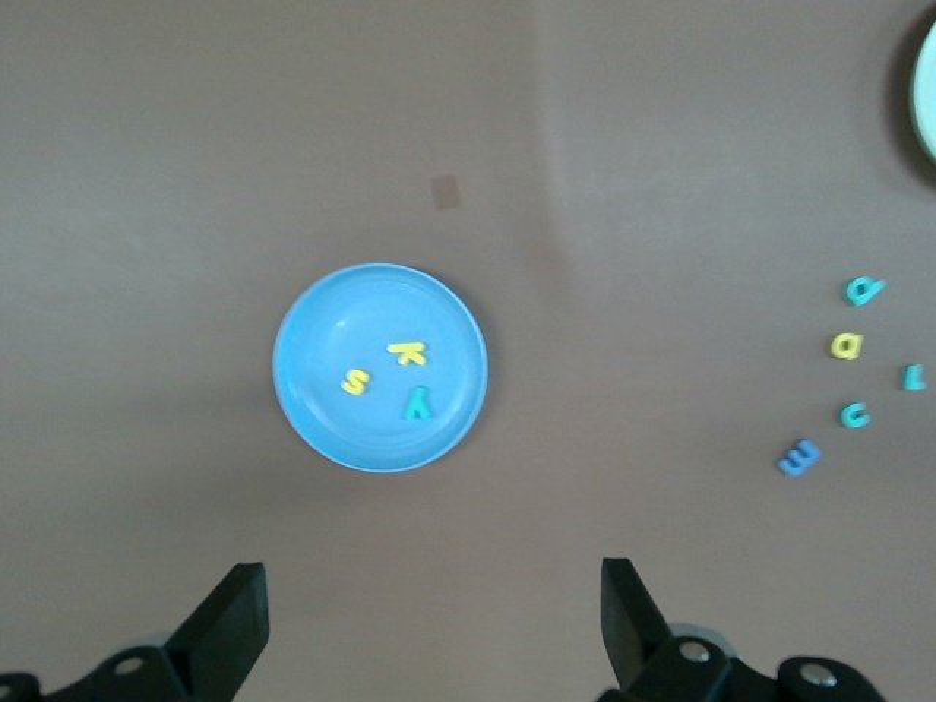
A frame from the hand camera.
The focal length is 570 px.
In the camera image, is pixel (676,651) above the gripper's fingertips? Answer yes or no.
No
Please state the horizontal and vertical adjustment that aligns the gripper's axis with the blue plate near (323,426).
Left 0.135 m and down 0.039 m
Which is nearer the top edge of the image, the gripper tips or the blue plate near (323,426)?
The blue plate near (323,426)
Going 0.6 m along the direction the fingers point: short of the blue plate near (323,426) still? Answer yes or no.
No
